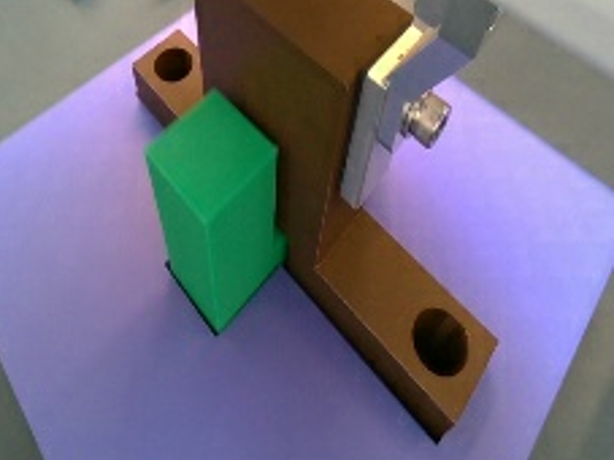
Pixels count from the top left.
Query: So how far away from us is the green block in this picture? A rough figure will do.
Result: 127 mm
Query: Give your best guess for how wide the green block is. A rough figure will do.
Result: 38 mm
